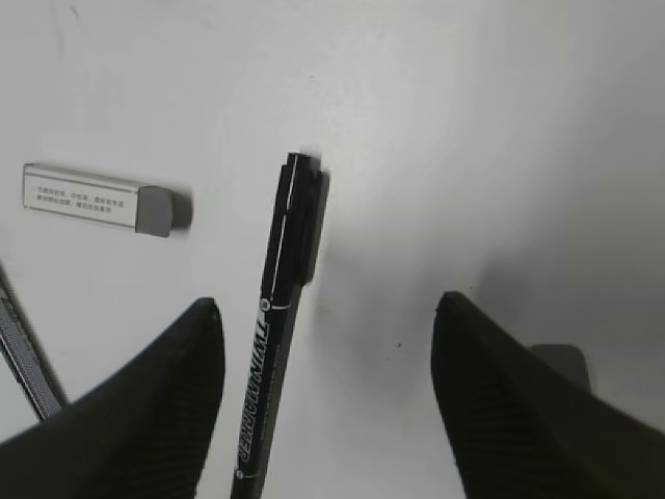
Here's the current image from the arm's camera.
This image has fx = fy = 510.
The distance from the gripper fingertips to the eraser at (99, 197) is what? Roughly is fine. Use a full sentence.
The gap between the jaw tips and the eraser at (99, 197) is about 0.10 meters.
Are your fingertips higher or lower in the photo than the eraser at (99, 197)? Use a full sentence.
The fingertips are lower in the photo.
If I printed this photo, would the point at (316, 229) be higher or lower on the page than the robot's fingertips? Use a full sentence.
In the photo, the point at (316, 229) appears higher than the robot's fingertips.
